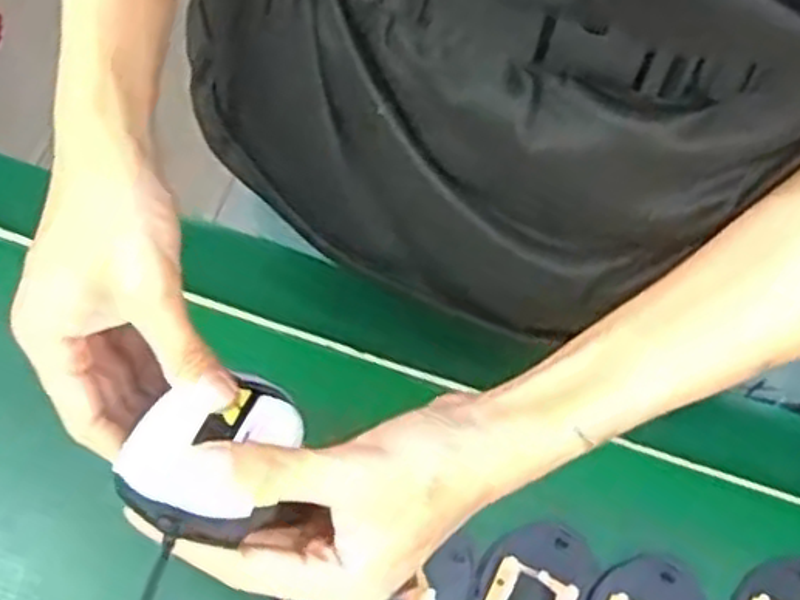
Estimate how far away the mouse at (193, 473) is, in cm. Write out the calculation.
Edge pixels: (122, 445), (301, 445)
Real size ≈ 6.8 cm
Size in pixels = 301 − 122 = 179 px
Focal length ≈ 930 px
Depth = focal length × real size / size in pixels = 930 × 6.8 / 179 = 35.3 cm
